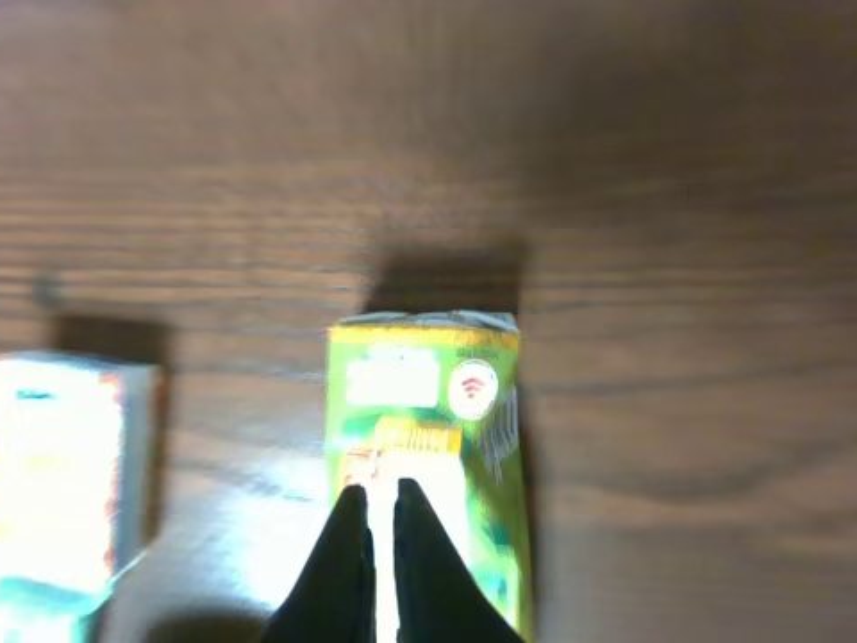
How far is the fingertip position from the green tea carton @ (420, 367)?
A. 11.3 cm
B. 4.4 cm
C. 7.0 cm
C.
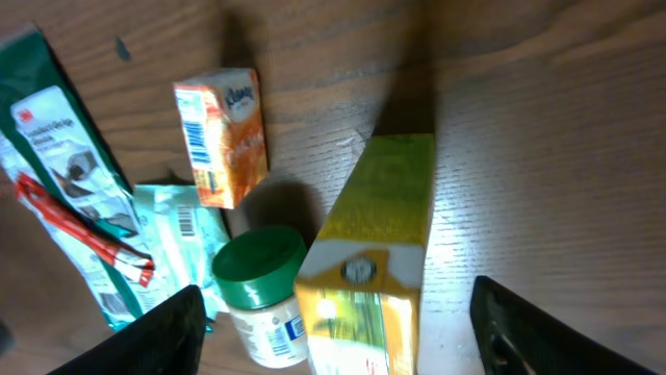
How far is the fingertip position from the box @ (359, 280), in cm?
1.2 cm
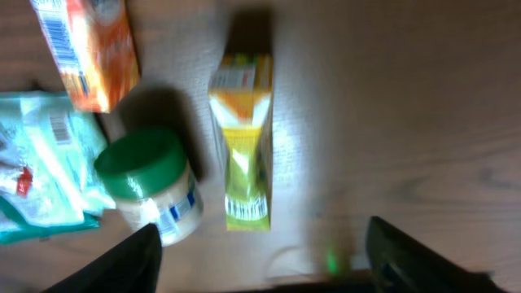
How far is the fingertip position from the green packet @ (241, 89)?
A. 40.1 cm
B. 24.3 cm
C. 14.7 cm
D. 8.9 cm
D.
